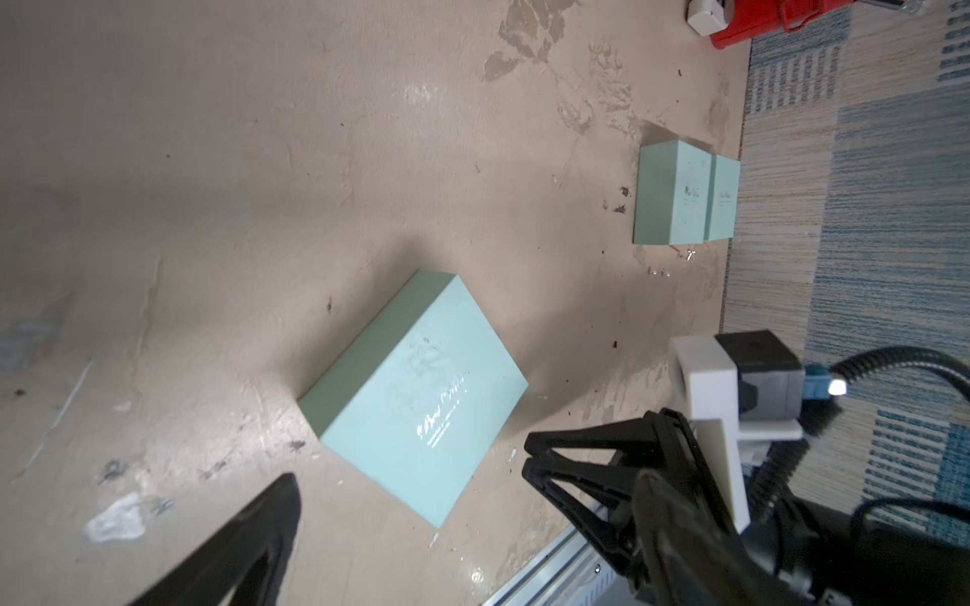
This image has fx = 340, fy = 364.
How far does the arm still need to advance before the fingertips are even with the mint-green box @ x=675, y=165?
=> ~26.1 cm.
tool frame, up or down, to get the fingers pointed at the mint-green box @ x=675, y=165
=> Up.
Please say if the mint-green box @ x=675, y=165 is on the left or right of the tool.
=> Right.
